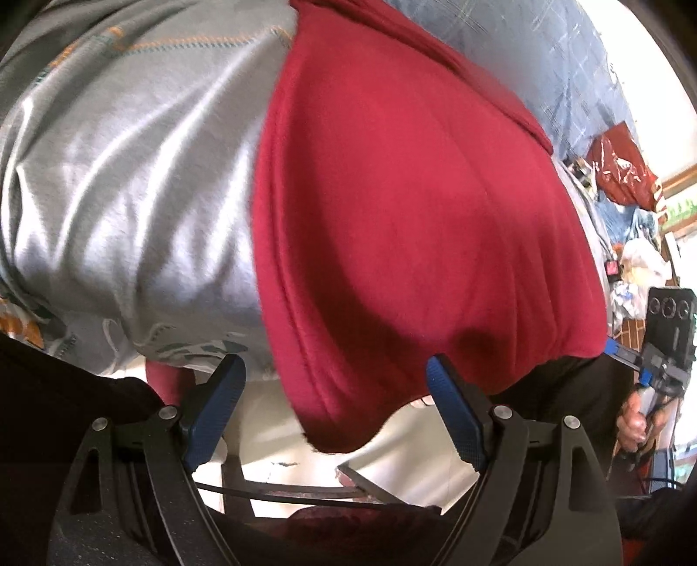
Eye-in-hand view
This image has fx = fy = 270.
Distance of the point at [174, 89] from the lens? 0.076 meters
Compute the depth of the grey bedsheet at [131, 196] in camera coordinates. 0.067 meters
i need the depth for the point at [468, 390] 0.081 meters
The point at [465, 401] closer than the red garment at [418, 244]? yes
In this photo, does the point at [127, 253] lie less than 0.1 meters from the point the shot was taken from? yes
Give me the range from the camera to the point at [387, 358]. 0.116 meters
